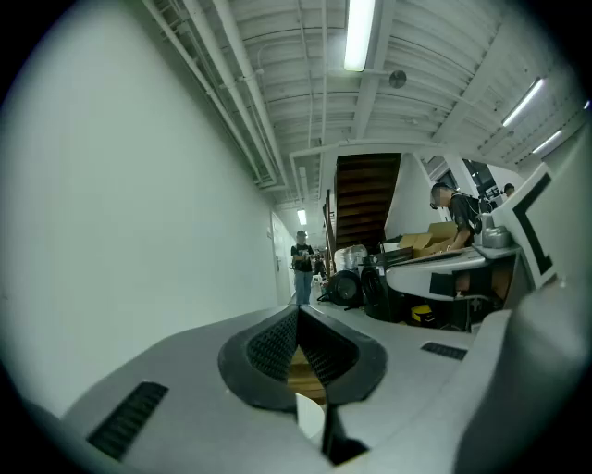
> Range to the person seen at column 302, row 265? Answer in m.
2.48
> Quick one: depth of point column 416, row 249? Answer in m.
1.58
